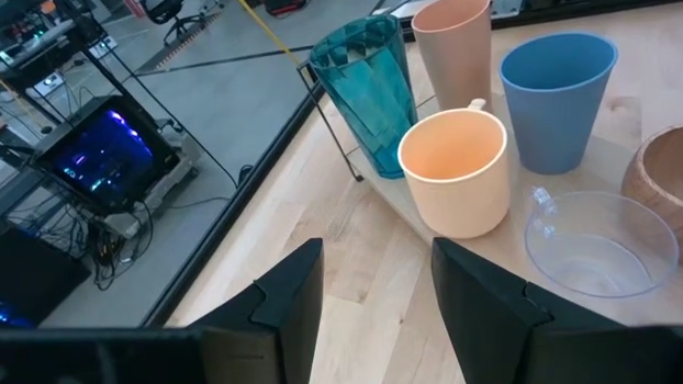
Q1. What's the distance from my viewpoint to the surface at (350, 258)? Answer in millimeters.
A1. 412 millimeters or so.

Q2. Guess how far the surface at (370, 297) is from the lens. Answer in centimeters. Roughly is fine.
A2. It's roughly 37 centimeters from the lens.

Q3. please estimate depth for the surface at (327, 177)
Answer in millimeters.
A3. Around 526 millimeters.

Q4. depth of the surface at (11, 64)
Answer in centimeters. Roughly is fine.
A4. Its depth is about 217 centimeters.

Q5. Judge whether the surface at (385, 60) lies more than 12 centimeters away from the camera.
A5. Yes

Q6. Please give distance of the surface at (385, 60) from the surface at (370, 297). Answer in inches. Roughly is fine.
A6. The distance is about 9 inches.

